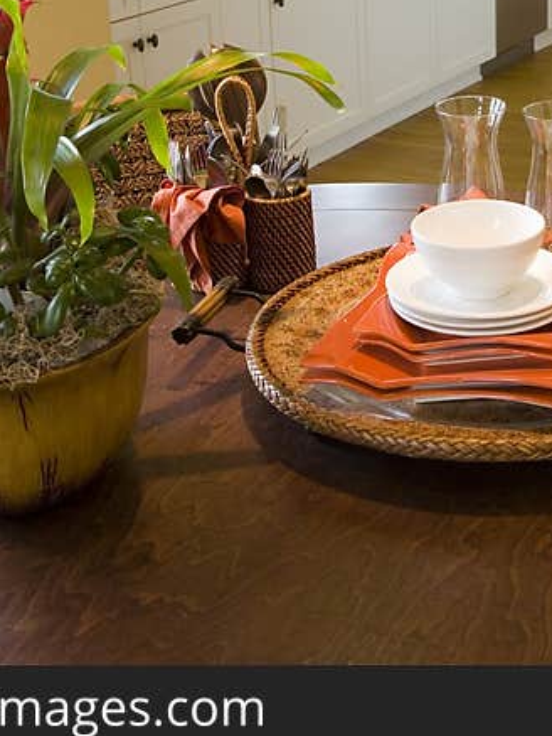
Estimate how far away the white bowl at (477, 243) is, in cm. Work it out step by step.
Endpoints: (410, 234), (544, 234)
Physical size ≈ 13.6 cm
Size in pixels = 544 - 410 = 134 px
Focal length ≈ 1330 px
Depth = focal length * physical size / size in pixels = 1330 * 13.6 / 134 = 135.0 cm
